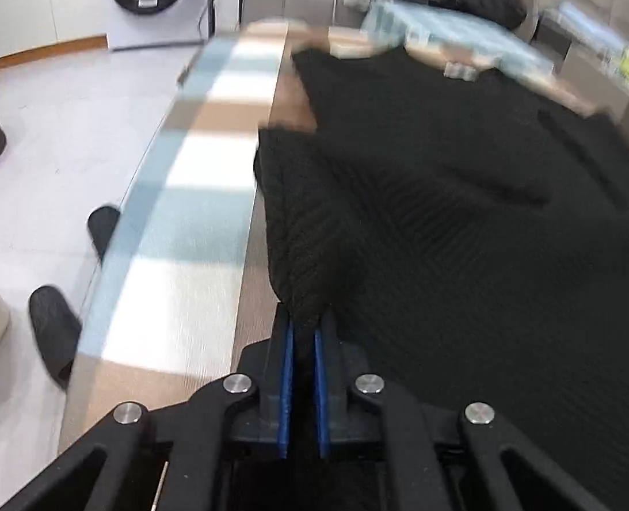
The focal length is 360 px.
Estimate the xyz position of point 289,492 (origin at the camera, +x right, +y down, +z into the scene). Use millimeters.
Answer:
(-9, 96, 120)

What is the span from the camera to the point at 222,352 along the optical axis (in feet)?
0.57

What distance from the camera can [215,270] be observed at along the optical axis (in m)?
0.20

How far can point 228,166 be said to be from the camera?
26.6 cm

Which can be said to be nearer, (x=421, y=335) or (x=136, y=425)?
(x=136, y=425)

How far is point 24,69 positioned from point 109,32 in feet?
2.79

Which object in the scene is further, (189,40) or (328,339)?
(189,40)

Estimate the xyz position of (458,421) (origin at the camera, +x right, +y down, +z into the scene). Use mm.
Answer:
(33, 39, 71)

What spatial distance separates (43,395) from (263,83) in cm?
80.9

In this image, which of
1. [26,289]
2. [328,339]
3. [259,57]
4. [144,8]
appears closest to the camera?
[328,339]

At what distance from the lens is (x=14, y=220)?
3.014ft

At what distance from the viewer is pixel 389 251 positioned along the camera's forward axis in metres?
0.19

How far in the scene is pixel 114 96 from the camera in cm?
149.5

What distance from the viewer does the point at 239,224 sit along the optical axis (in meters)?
0.23

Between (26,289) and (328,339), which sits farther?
(26,289)

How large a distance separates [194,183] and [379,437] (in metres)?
0.23

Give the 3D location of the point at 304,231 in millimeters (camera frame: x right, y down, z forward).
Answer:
(-4, -10, 151)

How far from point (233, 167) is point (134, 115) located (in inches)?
57.85

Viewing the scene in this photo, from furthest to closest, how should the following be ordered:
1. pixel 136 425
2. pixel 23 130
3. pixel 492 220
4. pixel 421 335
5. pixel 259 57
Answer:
1. pixel 23 130
2. pixel 259 57
3. pixel 492 220
4. pixel 421 335
5. pixel 136 425

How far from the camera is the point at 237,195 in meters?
0.25

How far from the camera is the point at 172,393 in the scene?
156mm

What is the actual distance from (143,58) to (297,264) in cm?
235.8

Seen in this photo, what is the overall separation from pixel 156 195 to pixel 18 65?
322.5 centimetres
